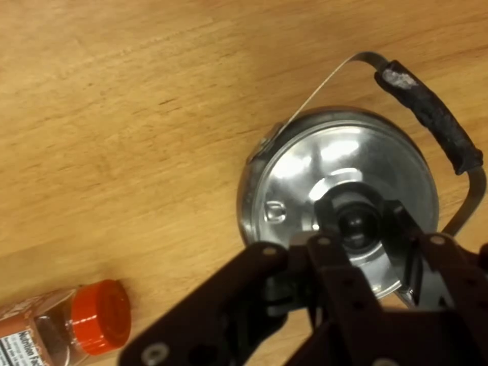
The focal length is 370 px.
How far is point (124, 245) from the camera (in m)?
0.259
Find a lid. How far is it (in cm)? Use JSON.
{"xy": [99, 303], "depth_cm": 23.3}
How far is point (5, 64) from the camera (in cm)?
23.2
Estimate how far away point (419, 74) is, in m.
0.259
